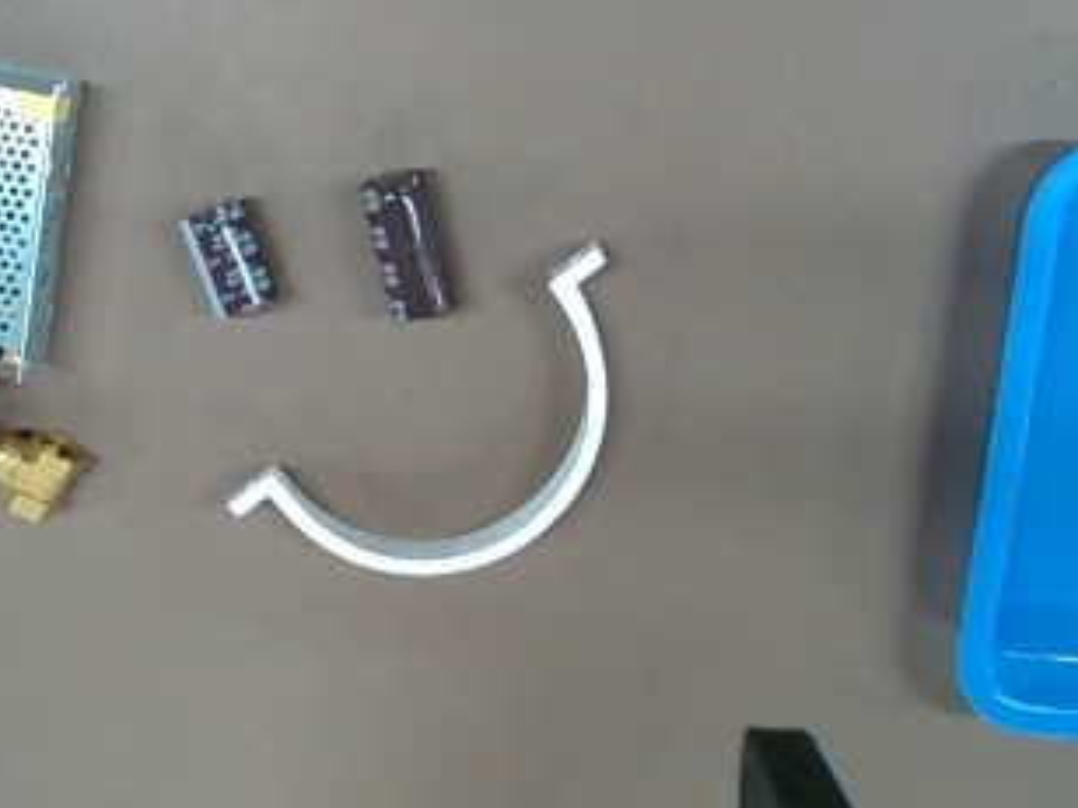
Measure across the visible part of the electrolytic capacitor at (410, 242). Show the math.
Actual size ≈ 6.4 cm
Edges: (392, 171), (429, 317)
Apparent size = √((429 - 392)² + (317 - 171)²) = 151 px
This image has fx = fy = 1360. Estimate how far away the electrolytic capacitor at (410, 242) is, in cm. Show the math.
Distance from the camera = focal length × actual size / apparent size = 1360 × 6.4 / 151 = 57.6 cm
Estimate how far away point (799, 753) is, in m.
0.14
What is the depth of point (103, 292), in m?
0.61
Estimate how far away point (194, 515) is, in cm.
62.6
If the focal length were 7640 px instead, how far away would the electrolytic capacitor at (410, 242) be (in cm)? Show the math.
Distance from the camera = focal length × actual size / apparent size = 7640 × 6.4 / 151 = 323.8 cm
